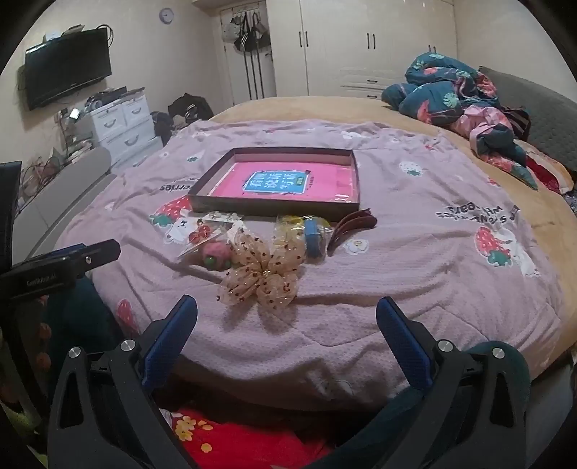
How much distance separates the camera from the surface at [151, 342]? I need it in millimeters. 68 millimeters
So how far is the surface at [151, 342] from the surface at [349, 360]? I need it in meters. 0.190 meters
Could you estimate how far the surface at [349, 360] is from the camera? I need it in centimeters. 19.2 centimeters
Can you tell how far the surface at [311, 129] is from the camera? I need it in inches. 27.0 inches
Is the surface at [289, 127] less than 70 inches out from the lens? yep
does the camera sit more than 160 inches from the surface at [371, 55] nope
